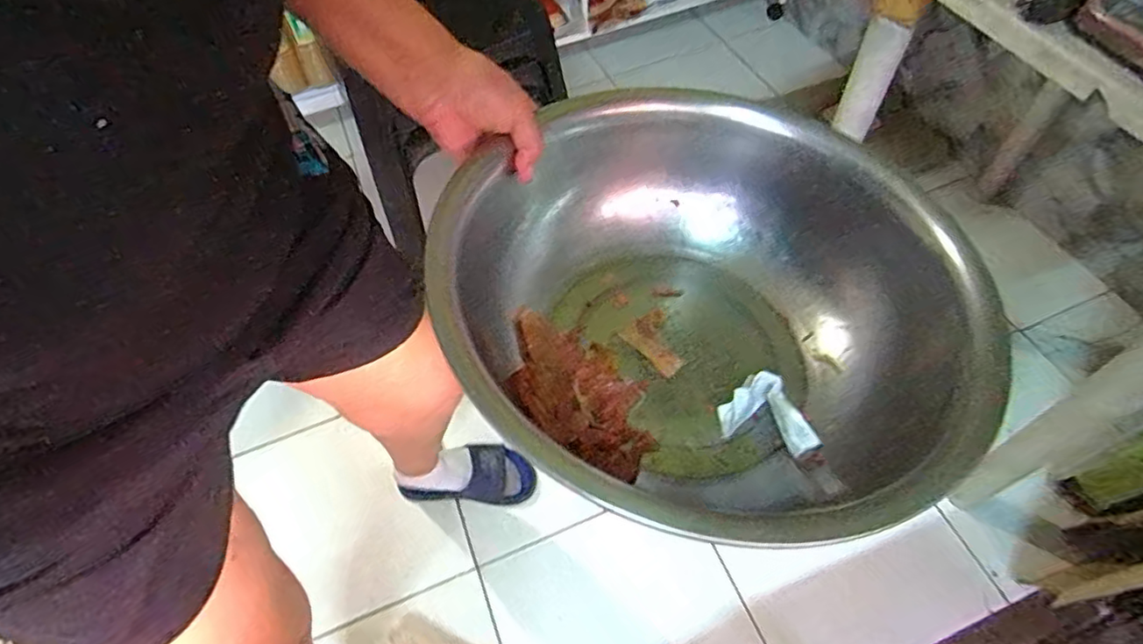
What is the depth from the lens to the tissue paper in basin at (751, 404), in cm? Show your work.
Edge pixels: (748, 376), (800, 458)
Real size parallel to the image plane ≈ 7.3 cm
Apparent size = √((800 − 748)² + (458 − 376)²) = 97 px
Focal length ≈ 600 px
Depth = focal length × real size / apparent size = 600 × 7.3 / 97 = 45.2 cm
